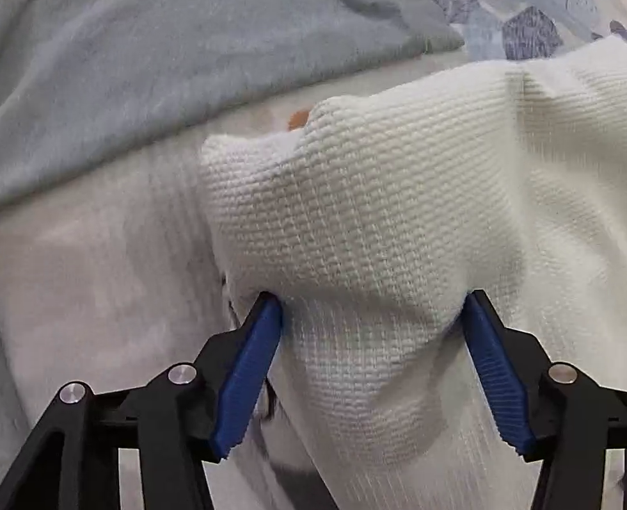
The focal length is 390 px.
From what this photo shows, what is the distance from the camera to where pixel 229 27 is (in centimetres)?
23.2

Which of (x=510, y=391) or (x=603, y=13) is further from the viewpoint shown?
(x=603, y=13)

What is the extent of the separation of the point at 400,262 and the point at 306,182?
0.035 m

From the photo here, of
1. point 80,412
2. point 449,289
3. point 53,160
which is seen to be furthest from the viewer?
point 53,160

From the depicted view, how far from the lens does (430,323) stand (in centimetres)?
11.9

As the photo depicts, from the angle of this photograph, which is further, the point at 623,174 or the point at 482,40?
the point at 482,40

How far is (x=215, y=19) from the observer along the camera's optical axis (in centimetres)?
23.2

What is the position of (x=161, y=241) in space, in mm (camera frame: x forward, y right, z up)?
(213, -86, 5)

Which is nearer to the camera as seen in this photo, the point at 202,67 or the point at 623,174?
the point at 623,174

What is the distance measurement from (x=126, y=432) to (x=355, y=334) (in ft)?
0.244

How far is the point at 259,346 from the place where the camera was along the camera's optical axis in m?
0.106

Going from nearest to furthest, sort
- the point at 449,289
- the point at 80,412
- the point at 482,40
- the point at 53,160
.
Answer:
1. the point at 80,412
2. the point at 449,289
3. the point at 53,160
4. the point at 482,40

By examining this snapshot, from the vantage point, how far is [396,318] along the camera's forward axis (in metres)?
0.119

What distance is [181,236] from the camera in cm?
21.5

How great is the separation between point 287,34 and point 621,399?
264 millimetres

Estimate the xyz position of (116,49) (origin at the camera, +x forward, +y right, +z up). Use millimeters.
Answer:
(216, -138, 130)

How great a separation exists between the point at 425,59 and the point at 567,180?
15.2 centimetres

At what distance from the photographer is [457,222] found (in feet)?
0.378

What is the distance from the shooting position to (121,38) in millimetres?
218

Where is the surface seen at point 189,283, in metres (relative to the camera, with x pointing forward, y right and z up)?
(0.214, -0.069, -0.017)

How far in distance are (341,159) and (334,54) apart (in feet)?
0.541

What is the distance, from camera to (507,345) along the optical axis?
91 mm

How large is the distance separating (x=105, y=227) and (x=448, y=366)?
191 mm
